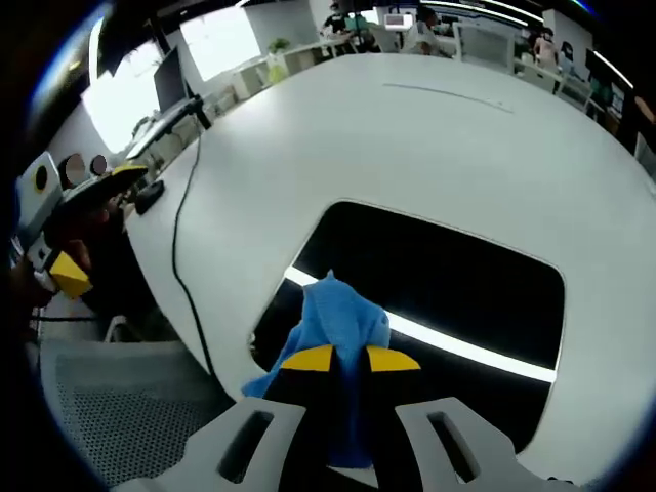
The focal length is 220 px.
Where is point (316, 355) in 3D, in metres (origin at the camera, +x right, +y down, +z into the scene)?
(-0.011, 0.048, 0.092)

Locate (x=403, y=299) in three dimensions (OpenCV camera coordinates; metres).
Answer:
(0.043, 0.033, 0.139)

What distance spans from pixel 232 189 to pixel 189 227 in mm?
80

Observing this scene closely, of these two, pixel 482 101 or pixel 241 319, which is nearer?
pixel 241 319

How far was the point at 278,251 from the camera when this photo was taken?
185mm

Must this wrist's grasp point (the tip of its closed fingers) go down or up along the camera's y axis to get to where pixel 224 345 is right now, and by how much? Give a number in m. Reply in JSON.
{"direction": "down", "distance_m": 0.023}

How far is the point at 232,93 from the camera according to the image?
3248 millimetres

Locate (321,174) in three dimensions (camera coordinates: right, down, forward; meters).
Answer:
(-0.021, -0.084, 0.228)

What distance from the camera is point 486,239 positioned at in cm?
14.9

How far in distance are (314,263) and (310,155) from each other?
0.16 meters

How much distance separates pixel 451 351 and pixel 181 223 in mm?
344

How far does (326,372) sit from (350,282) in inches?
3.23

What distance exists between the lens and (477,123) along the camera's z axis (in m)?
0.24

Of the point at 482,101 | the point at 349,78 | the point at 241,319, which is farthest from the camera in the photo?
the point at 349,78

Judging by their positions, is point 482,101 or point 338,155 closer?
point 338,155

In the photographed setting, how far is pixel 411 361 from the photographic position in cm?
8.5

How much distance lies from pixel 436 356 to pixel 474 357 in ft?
0.09

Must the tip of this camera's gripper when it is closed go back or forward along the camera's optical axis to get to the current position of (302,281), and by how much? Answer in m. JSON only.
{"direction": "forward", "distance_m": 0.034}

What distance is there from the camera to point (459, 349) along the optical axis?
113 millimetres

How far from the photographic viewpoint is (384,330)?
0.377 ft

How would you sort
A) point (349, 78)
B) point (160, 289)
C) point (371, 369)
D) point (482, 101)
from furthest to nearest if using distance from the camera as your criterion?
1. point (349, 78)
2. point (482, 101)
3. point (160, 289)
4. point (371, 369)

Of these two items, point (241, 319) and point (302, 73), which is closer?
point (241, 319)

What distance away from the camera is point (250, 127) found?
0.37 m

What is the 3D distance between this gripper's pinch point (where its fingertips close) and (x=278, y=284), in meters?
0.08

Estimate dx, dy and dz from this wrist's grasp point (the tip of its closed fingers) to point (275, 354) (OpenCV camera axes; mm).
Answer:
(-57, 18, 9)

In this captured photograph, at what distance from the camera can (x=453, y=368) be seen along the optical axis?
0.354 ft

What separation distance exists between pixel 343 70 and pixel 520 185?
2.196 feet
